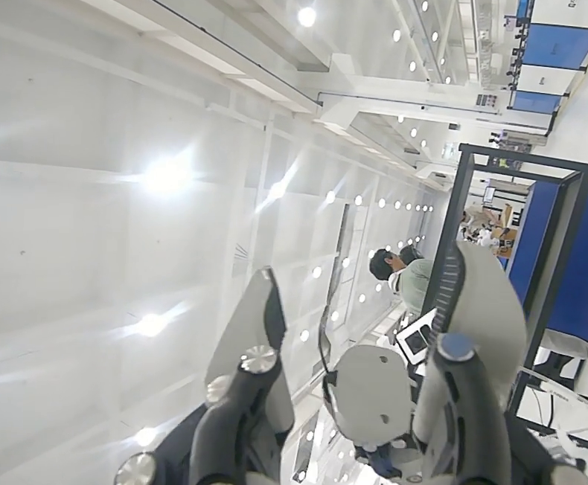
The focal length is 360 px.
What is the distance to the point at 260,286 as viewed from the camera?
0.123m

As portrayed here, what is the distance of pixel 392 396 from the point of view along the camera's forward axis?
0.695 feet

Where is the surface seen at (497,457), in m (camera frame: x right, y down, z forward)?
(0.039, 0.041, 0.059)

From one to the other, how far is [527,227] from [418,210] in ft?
17.503

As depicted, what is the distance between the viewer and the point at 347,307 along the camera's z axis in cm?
691.6

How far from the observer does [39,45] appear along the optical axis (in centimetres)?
285.7

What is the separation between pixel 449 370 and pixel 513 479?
26 millimetres

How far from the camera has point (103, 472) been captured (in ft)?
12.833

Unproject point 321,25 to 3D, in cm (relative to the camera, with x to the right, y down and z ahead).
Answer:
(38.5, -275.2, 463.7)

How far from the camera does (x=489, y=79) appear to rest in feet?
18.927

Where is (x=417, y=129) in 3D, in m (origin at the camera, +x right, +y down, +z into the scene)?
(2.167, -1.928, 5.954)

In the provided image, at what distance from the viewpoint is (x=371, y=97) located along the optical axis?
4.958 m

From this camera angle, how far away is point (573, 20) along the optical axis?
3906 millimetres

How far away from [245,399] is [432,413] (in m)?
0.048

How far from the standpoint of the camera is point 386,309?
700.1cm
